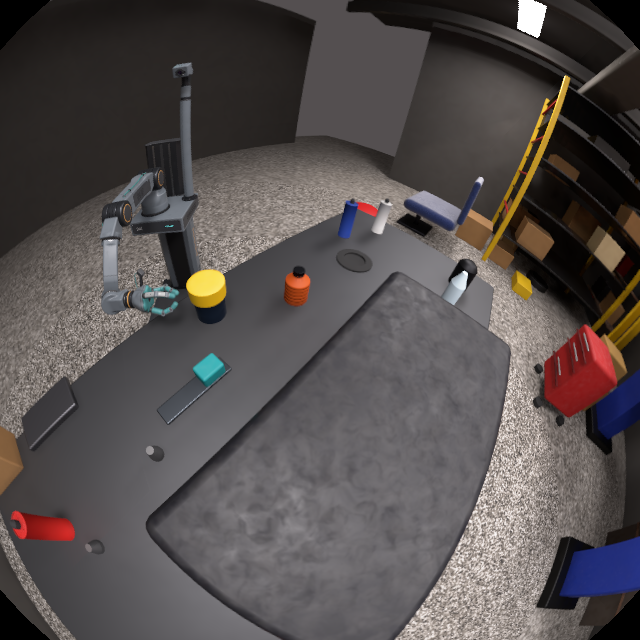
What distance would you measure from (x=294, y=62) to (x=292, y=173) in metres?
4.341

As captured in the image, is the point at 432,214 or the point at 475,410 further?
the point at 432,214

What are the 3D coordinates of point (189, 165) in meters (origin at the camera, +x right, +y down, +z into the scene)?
(-0.653, -0.774, 0.979)

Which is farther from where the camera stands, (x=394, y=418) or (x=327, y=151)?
(x=327, y=151)

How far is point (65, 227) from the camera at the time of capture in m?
2.419

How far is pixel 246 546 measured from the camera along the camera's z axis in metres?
0.278

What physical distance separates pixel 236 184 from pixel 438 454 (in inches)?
175.44

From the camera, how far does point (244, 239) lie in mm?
2608

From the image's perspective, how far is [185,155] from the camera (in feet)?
3.039

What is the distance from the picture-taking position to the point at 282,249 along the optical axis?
3.794 feet

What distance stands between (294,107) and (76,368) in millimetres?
8204

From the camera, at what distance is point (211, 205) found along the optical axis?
120.99 inches

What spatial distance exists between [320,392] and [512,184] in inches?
222.31

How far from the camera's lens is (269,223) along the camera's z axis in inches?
114.49

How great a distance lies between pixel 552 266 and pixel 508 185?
2.141 metres

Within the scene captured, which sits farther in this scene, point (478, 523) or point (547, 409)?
point (547, 409)

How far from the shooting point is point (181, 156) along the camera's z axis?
931mm

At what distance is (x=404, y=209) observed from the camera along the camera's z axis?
13.279 feet

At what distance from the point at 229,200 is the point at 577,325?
649.9 cm

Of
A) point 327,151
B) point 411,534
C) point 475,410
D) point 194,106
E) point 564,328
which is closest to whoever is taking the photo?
point 411,534

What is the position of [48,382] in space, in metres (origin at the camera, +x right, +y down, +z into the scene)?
(-2.182, 0.502, 1.126)

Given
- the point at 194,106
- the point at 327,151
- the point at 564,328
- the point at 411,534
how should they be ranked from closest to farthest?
the point at 411,534
the point at 564,328
the point at 194,106
the point at 327,151

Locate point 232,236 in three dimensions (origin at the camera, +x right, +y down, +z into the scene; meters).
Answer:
(-0.985, -0.940, 2.618)
